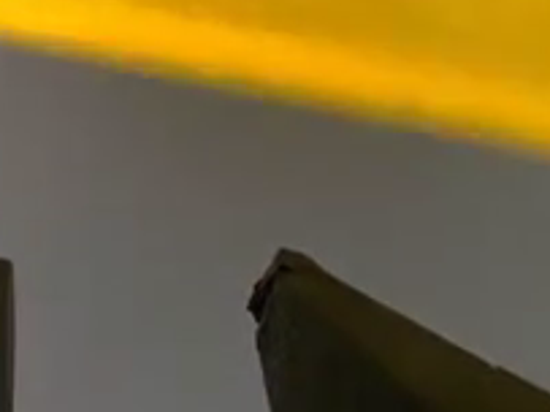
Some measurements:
Is pixel <396, 378> less than 10 centimetres from the camera? -> yes
Is pixel <345, 1> less than 30 centimetres from the camera? -> yes
Is pixel <480, 383> less than 4 centimetres from the camera? -> no
Is pixel <215, 174> less than 30 centimetres from the camera? -> yes
Is pixel <494, 345> less than 40 centimetres from the camera? -> yes
